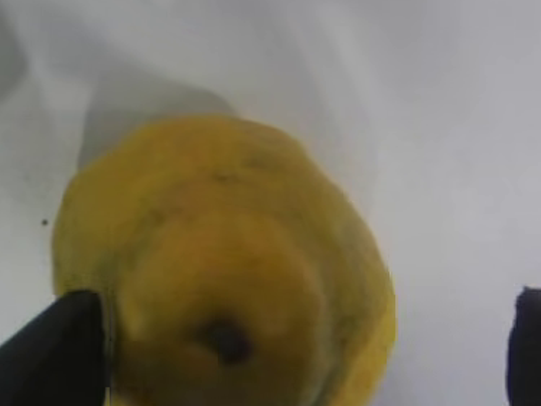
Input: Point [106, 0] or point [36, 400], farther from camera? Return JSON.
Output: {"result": "point [106, 0]"}
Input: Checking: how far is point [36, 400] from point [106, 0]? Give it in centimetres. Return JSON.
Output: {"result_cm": 9.6}
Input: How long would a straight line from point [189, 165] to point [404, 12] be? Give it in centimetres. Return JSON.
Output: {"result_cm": 7.9}
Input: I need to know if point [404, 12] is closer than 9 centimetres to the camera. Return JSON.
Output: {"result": false}
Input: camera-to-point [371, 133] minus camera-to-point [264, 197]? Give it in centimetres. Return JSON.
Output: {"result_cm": 5.9}
